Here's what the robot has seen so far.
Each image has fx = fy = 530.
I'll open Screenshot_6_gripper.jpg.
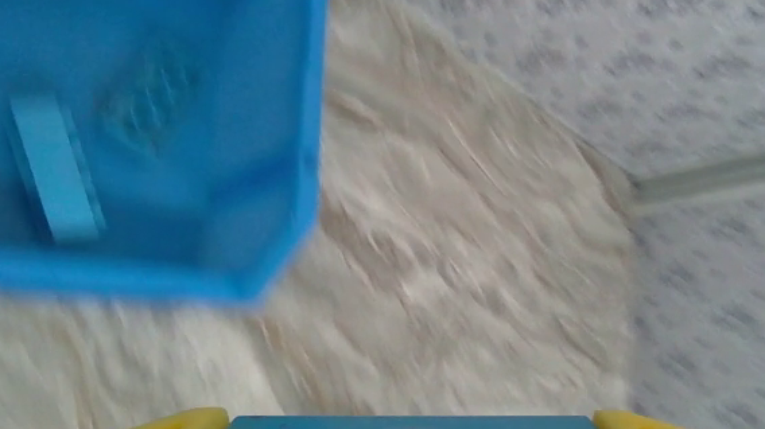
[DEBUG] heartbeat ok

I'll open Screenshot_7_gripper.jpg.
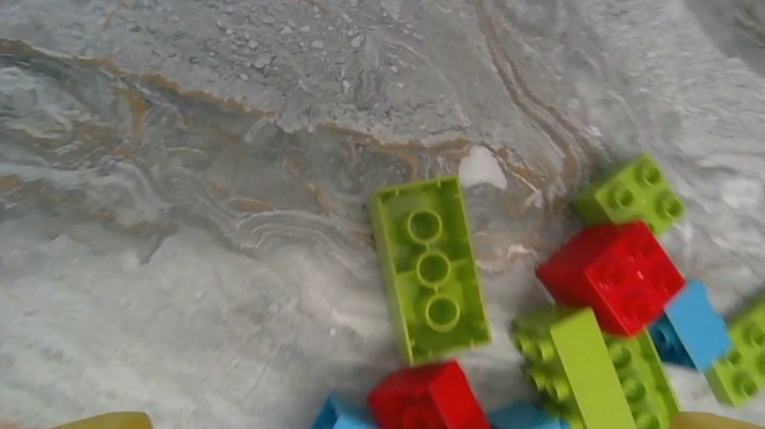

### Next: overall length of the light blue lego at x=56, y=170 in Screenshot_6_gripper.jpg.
7.1 cm

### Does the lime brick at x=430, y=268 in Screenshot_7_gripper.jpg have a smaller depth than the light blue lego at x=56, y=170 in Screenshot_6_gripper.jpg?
yes

